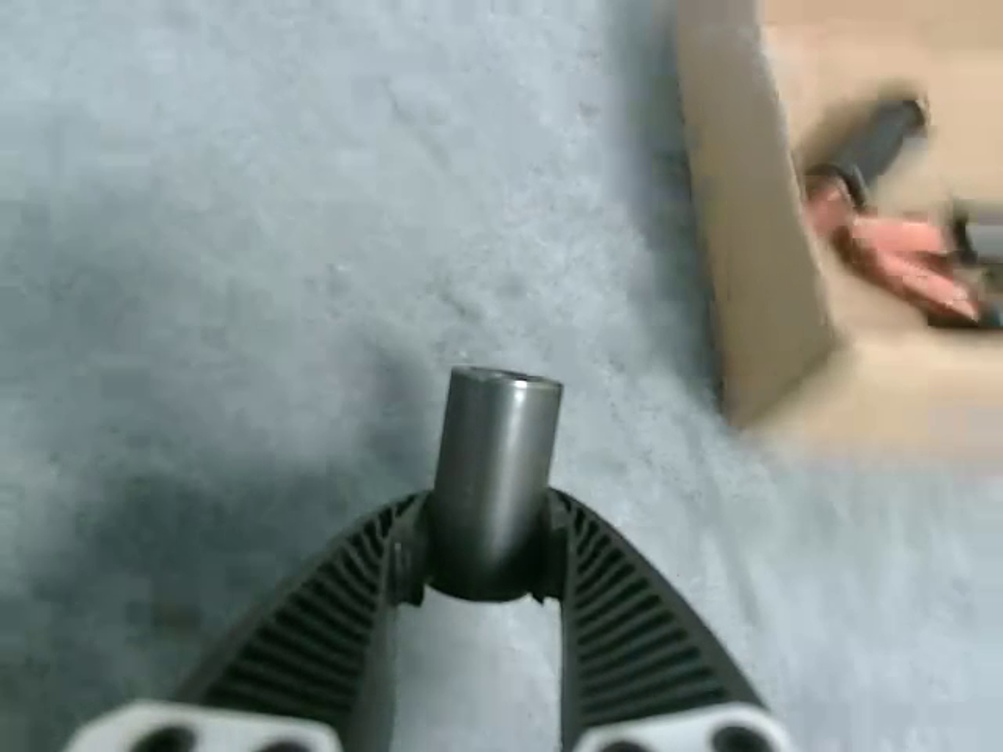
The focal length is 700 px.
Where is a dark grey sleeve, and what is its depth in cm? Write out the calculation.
Location: (494, 472)
Edges: (436, 479), (546, 492)
Size in the image = √((546 − 436)² + (492 − 479)²) = 111 px
Real size ≈ 1.9 cm
Depth = focal length × real size ÷ size in the image = 700 × 1.9 ÷ 111 = 12.0 cm
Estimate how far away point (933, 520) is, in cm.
17.1
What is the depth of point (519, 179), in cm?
19.6
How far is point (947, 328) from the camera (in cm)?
19.2
